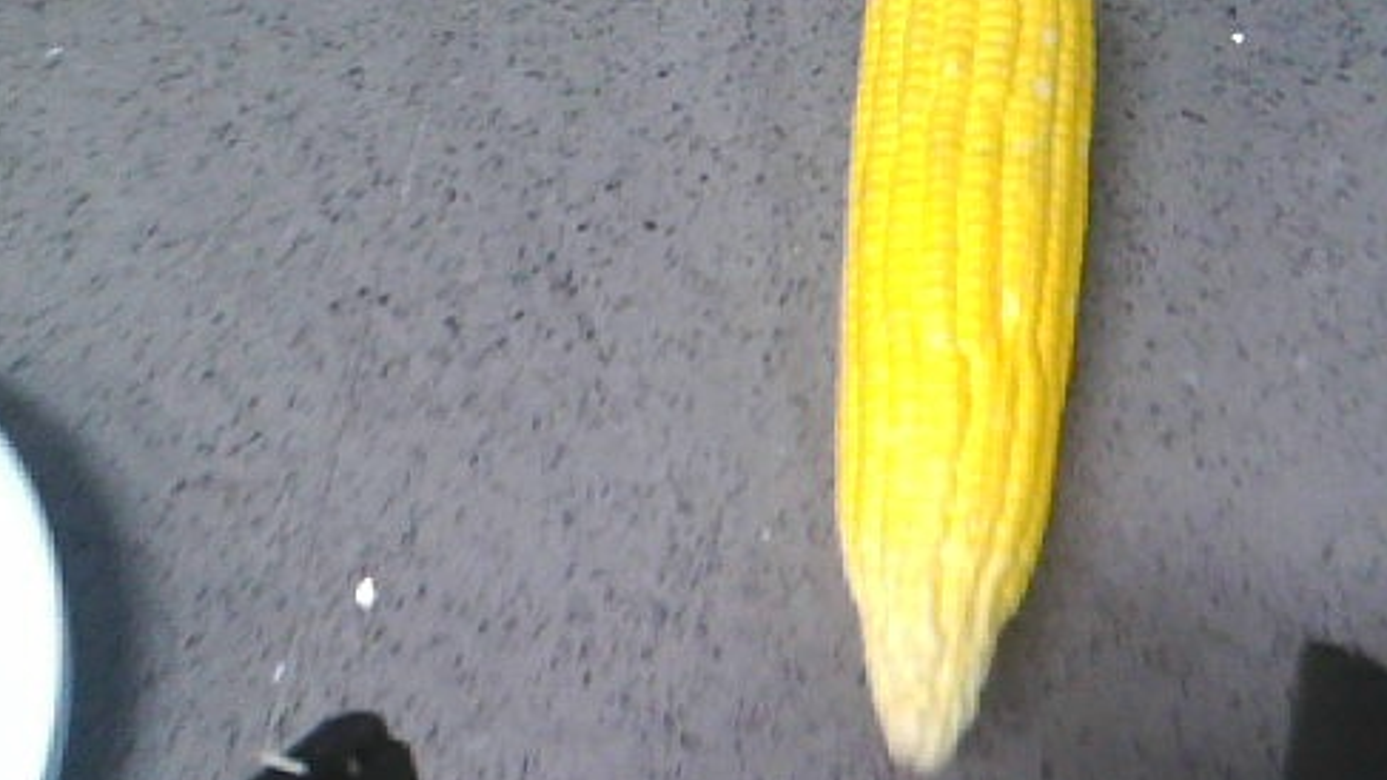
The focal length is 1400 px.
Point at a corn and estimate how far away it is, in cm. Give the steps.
Position in the image: (978, 32)
Endpoints: (840, 326), (1073, 343)
Size in pixels = sqrt((1073 - 840)^2 + (343 - 326)^2) = 234 px
Physical size: about 4.6 cm
Distance = focal length * physical size / size in pixels = 1400 * 4.6 / 234 = 27.5 cm
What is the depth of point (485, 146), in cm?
33.5
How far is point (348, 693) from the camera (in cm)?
28.4
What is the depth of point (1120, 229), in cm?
32.3
